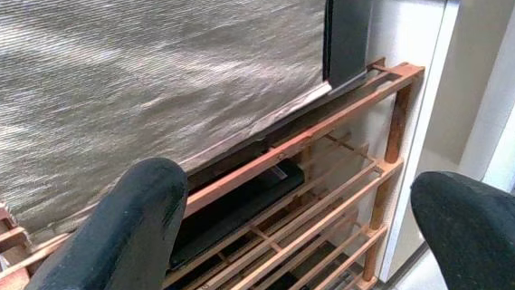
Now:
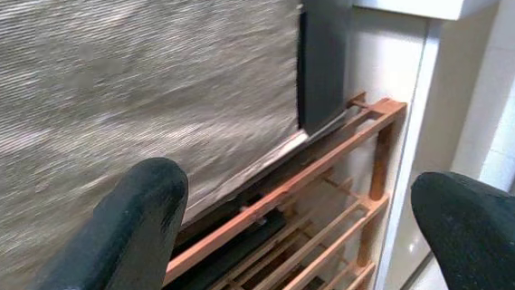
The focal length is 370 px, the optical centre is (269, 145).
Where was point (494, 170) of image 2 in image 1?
[509, 149]
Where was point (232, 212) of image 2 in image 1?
[260, 153]
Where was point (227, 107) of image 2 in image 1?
[263, 49]
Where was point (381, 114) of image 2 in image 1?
[400, 76]
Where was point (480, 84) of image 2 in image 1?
[498, 58]
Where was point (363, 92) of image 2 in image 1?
[383, 58]
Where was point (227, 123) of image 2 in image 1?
[262, 65]
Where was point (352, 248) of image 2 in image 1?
[366, 212]
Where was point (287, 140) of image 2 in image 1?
[312, 89]
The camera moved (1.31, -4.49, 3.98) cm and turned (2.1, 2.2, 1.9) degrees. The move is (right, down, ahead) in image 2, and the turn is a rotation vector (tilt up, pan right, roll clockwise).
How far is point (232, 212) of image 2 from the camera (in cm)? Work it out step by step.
Match in image 1: (260, 153)
Lens distortion: small
Without the rotation = (260, 153) rotated by (-2.1, -2.2, -1.9) degrees = (246, 167)
Disparity in y = 167 - 212 = -45 px
Pixels from centre = 167 - 145 = 22 px
Depth = (focal length × move down - pixels from centre × move ahead) / disparity = (370 × (-4.49) - 22 × 3.98) / (-45) = (-1661.3 - 87.56) / (-45) = -1748.86 / (-45) = 38.9 cm
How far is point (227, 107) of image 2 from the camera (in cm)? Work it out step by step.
Match in image 1: (263, 49)
Lens distortion: small
Without the rotation = (263, 49) rotated by (-2.1, -2.2, -1.9) degrees = (246, 64)
Disparity in y = 64 - 107 = -43 px
Pixels from centre = 64 - 145 = -81 px
Depth = (focal length × move down - pixels from centre × move ahead) / disparity = (370 × (-4.49) - (-81) × 3.98) / (-43) = (-1661.3 - (-322.38)) / (-43) = -1338.92 / (-43) = 31.1 cm
